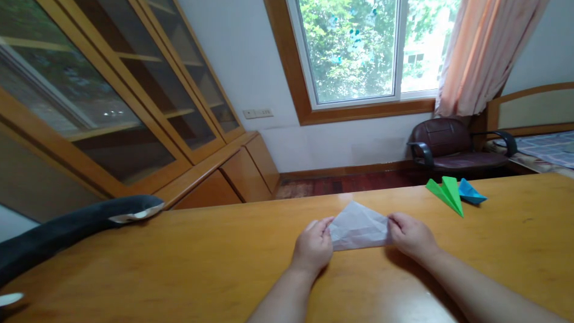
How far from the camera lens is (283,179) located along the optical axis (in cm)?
209.9

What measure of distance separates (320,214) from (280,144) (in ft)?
4.805

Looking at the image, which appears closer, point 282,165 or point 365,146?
point 365,146

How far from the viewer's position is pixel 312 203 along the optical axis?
57.0cm

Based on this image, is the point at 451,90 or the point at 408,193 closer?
the point at 408,193

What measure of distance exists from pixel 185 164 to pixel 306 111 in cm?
103.3

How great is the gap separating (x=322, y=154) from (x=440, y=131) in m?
1.068

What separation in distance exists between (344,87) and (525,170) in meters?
4.755

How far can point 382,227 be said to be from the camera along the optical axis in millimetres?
349

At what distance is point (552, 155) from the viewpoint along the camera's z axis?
0.864 m

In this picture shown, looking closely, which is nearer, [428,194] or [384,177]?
[428,194]

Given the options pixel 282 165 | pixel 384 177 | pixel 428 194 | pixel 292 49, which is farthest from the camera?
pixel 282 165

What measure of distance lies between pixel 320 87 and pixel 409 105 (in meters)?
4.096

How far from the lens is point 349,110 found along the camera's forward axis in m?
1.579

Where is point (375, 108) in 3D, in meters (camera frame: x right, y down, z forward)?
(0.738, -0.598, 1.524)

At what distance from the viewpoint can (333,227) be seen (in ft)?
1.227

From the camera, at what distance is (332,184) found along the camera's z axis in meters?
1.838

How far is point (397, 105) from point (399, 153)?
0.574 meters

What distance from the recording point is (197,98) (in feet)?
4.308

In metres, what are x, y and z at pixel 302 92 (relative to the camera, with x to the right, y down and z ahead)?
(0.138, -0.710, 1.577)

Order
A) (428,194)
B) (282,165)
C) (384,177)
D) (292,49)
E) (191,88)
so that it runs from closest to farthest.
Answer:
(428,194) < (191,88) < (292,49) < (384,177) < (282,165)

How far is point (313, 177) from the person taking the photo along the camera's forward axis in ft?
6.518

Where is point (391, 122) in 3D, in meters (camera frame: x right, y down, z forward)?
(0.931, -0.482, 1.594)
